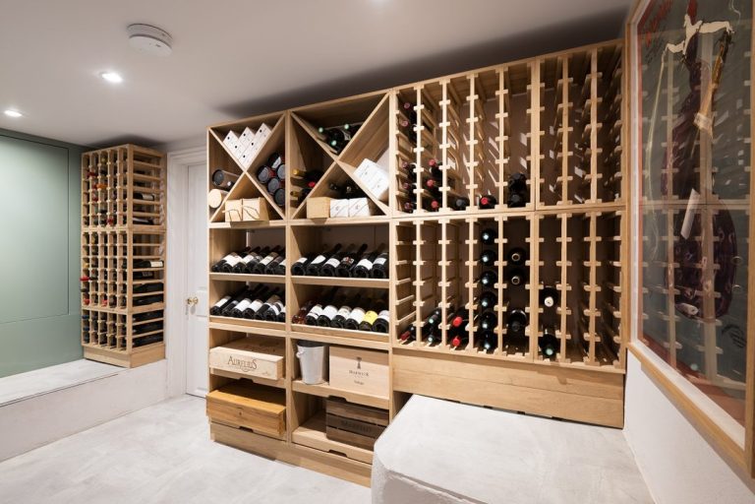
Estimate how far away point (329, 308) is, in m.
2.133
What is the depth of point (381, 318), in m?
1.983
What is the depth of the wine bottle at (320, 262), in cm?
217.6
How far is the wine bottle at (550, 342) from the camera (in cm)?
166.2
